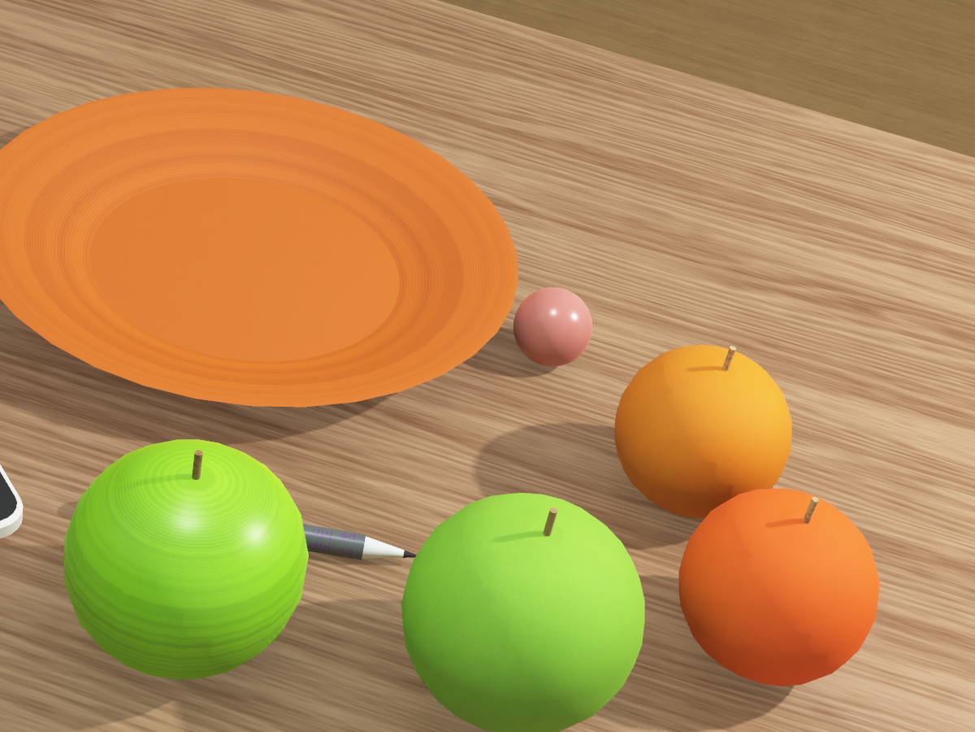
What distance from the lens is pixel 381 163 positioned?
30.30 inches

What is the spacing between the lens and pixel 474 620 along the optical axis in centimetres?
49.7

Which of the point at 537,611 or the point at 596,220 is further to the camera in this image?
the point at 596,220

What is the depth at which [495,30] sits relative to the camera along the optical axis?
933 millimetres

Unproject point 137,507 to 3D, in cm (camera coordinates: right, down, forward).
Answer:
(-10.6, 4.3, 49.4)

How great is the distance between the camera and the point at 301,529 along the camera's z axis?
1.711 ft

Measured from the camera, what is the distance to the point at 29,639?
53.2 centimetres

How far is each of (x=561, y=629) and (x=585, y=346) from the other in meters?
0.211

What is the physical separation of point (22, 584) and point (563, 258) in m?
0.314

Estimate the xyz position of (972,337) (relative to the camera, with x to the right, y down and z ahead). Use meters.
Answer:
(0.231, -0.013, 0.779)

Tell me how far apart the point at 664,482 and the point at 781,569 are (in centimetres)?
8.0

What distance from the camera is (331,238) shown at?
734mm

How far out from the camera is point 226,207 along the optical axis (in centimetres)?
73.7

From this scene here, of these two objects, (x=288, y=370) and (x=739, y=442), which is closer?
(x=739, y=442)

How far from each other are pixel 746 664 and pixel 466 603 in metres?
0.112

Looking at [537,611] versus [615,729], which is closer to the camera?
[537,611]

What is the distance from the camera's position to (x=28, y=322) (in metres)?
0.620
